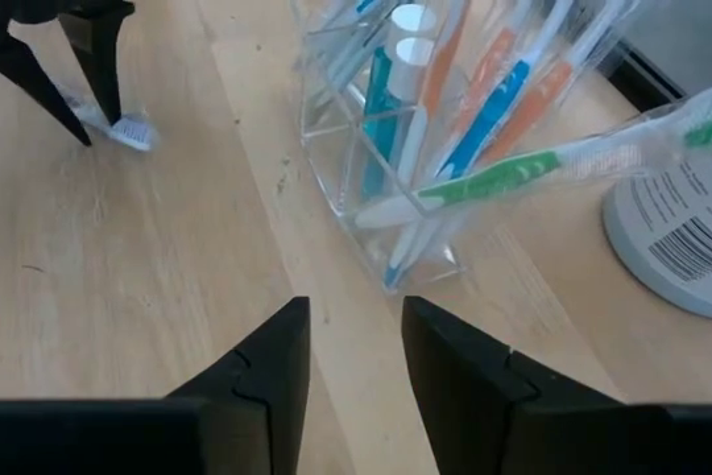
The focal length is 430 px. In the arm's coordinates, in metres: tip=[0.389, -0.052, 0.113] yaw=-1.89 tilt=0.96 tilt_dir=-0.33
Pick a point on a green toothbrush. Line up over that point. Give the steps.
Green toothbrush: at (597, 156)
Where the gripper would land: (333, 412)
Error right in the picture ≈ 0.083 m
Error up in the picture ≈ 0.056 m
Picture right, in the arm's axes = (cos(yaw), sin(yaw)) = (cos(-1.89), sin(-1.89)) = (-0.314, -0.949)
Picture up, in the arm's axes = (-sin(yaw), cos(yaw)) = (0.949, -0.314)
Move = error right × picture right + error up × picture up = 0.083 × (-0.314, -0.949) + 0.056 × (0.949, -0.314) = (0.027, -0.096) m
New position = tip + move = (0.389, -0.052) + (0.027, -0.096) = (0.416, -0.148) m
Distance to move = √(0.027² + (-0.096)²) = 0.100 m
Already lined up (within 0.02 m)? 0.100 ≥ 0.02, so no
